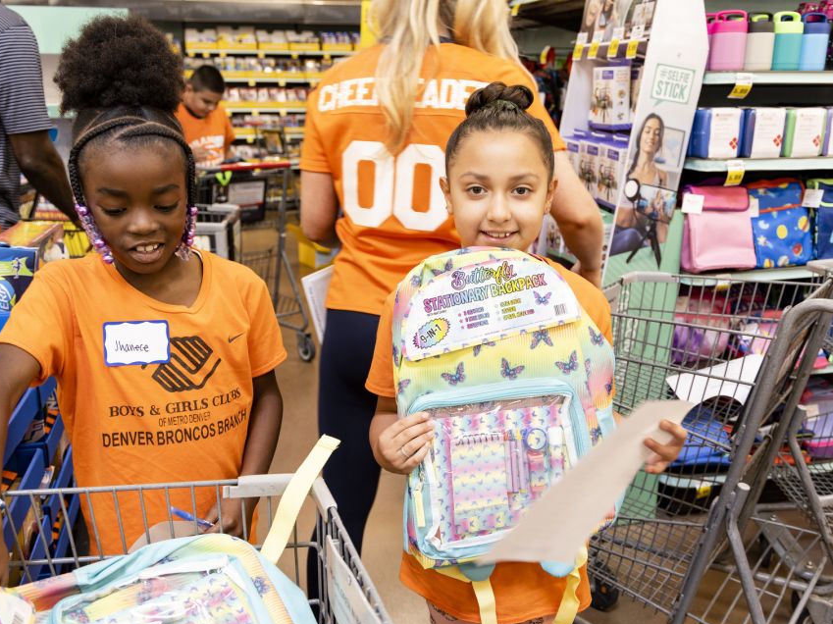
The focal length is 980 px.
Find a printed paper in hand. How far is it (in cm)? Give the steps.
Location: (585, 491)
Opposite edges: (479, 561), (680, 400)
Size in the image = sqrt((680 - 479)**2 + (561 - 400)**2) = 258 px
True size ~ 24.3 cm
Depth = focal length * true size / size in the image = 980 * 24.3 / 258 = 92.3 cm
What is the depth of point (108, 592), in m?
1.214
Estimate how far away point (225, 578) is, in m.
1.227
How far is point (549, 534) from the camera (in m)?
0.894
